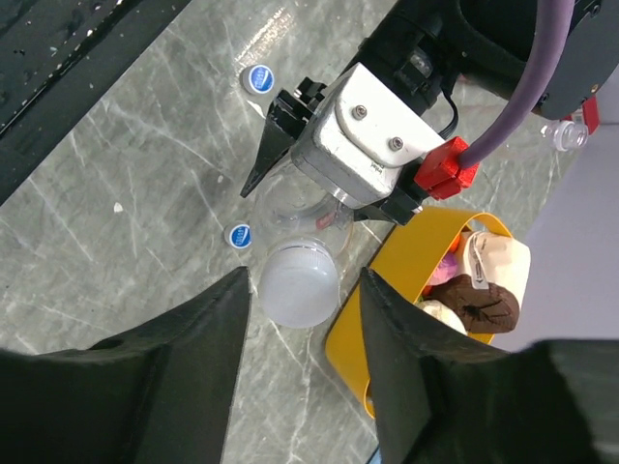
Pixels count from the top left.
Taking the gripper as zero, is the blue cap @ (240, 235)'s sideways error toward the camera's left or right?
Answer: left
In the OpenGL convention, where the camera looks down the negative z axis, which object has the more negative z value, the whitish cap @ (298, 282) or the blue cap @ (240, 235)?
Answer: the blue cap
